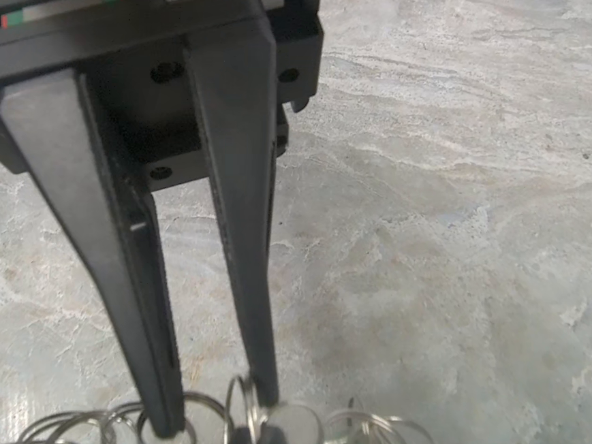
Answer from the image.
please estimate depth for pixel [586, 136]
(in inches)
The range from the camera to pixel [586, 136] is 15.3 inches.
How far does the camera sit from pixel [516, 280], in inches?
From the look of it, pixel [516, 280] is 12.1 inches from the camera.
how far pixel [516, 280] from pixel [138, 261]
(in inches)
In the real scene, pixel [516, 280] and pixel [138, 261] are separated by 10.6 inches, point to point.
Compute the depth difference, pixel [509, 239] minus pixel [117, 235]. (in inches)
The depth offset of pixel [509, 239] relative to pixel [117, 235] is 9.0 inches.
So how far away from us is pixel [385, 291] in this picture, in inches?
In this image, the depth of pixel [385, 291] is roughly 11.6 inches.
